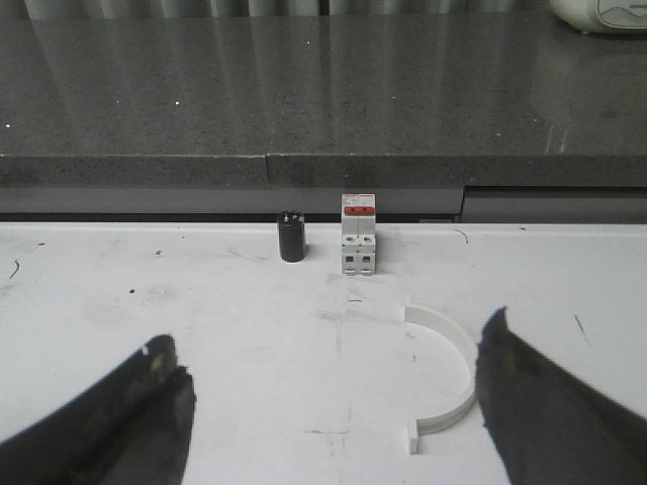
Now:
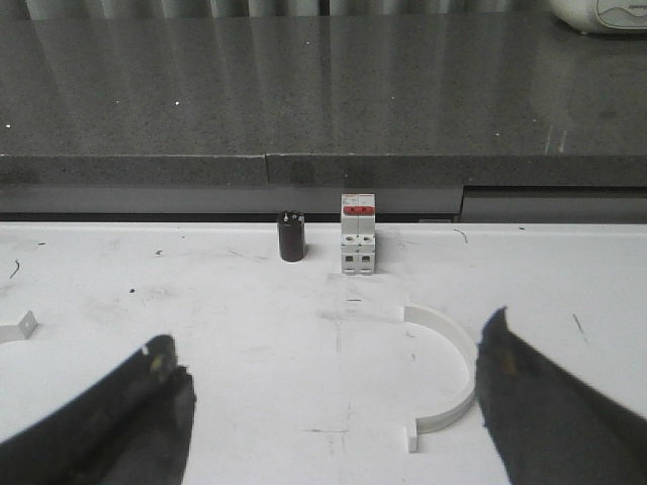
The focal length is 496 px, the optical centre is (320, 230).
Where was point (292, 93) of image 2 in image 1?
[292, 93]
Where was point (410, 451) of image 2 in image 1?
[411, 452]
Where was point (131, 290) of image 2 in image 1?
[131, 290]
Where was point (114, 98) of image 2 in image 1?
[114, 98]
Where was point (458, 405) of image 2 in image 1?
[459, 406]
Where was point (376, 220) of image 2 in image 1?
[376, 221]
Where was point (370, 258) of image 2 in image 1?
[370, 258]
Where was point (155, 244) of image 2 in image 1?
[155, 244]
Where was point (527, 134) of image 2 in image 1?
[528, 134]
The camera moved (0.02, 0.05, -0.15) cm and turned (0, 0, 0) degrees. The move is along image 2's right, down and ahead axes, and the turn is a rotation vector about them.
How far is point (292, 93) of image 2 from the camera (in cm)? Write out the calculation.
Same point in image 1: (292, 93)
Lens distortion: small
Without the rotation = (292, 93) rotated by (0, 0, 0) degrees = (292, 93)
Parallax in x = 292 - 292 = 0 px, too small to triangulate
Depth ≈ 70.4 cm
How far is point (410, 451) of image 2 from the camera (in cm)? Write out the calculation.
Same point in image 1: (411, 452)
Lens distortion: small
Without the rotation = (411, 452) rotated by (0, 0, 0) degrees = (411, 452)
Parallax in x = 411 - 410 = 1 px, too small to triangulate
Depth ≈ 37.2 cm
